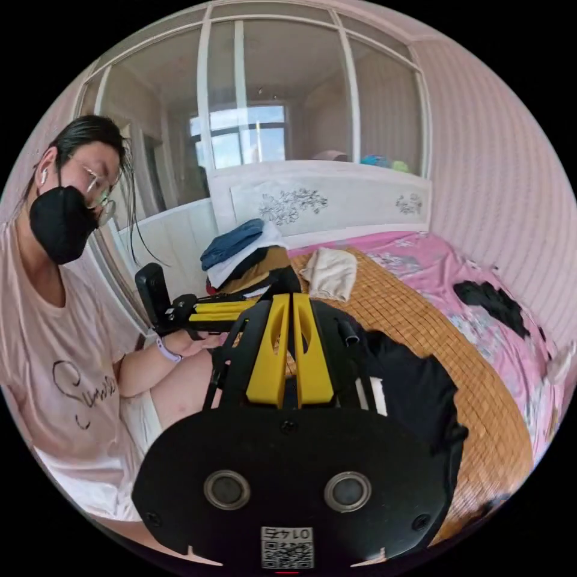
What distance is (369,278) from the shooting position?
70.0 cm

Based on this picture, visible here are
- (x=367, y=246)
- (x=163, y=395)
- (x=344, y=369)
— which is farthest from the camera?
(x=367, y=246)

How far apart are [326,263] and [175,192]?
900mm

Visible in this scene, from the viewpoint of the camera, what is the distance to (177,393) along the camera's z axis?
30.5cm

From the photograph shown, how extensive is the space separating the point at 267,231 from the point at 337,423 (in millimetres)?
629

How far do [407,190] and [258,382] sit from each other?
1.468m

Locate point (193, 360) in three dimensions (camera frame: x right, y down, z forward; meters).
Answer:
(-0.246, 0.167, 0.376)

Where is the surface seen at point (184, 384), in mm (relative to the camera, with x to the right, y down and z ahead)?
(-253, 212, 327)

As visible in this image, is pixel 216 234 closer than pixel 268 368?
No

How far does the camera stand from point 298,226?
2.852 feet

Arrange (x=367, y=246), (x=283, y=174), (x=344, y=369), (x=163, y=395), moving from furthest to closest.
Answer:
1. (x=367, y=246)
2. (x=283, y=174)
3. (x=163, y=395)
4. (x=344, y=369)

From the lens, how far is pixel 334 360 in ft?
0.231

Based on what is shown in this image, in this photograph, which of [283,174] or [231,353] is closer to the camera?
[231,353]

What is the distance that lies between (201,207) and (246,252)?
547mm

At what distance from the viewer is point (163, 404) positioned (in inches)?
10.54

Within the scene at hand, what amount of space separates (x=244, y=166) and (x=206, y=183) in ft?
0.831

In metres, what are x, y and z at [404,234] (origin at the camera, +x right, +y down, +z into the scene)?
(0.874, -0.466, 1.063)

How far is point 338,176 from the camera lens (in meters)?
0.782

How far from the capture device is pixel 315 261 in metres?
0.724

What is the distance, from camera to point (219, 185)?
66.5 centimetres

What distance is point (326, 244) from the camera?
95.2 cm

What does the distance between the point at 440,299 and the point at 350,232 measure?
64.4 centimetres

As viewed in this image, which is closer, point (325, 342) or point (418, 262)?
point (325, 342)
